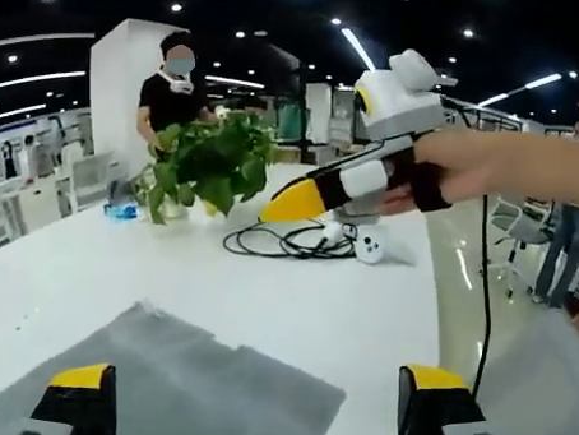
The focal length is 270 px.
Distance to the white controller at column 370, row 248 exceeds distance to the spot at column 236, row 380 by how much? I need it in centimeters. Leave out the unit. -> 28.0
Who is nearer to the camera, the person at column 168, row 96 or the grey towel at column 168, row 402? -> grey towel
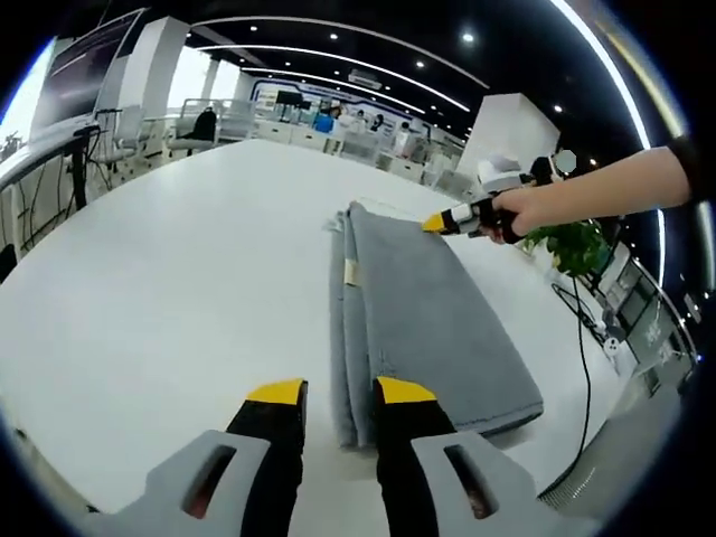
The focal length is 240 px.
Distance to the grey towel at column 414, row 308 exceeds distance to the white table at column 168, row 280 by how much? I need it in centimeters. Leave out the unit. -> 5.3
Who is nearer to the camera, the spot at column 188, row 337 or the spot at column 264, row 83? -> spot at column 188, row 337
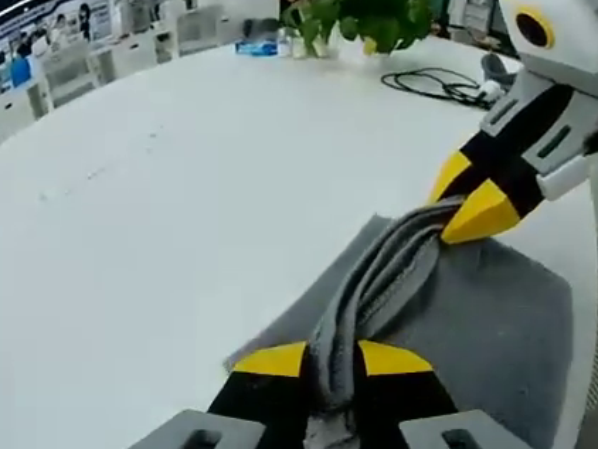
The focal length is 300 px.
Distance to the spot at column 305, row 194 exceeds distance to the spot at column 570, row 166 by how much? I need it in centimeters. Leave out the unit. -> 19.5
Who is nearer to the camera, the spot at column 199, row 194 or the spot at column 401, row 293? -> spot at column 401, row 293
